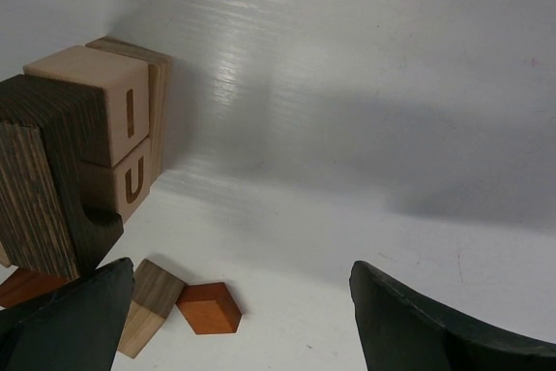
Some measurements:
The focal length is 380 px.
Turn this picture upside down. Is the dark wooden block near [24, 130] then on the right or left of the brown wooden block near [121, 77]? right
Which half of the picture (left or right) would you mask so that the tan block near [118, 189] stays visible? right
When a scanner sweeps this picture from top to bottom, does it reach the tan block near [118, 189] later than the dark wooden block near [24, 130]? yes
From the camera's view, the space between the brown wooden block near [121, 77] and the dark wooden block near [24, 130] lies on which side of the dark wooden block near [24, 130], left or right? right
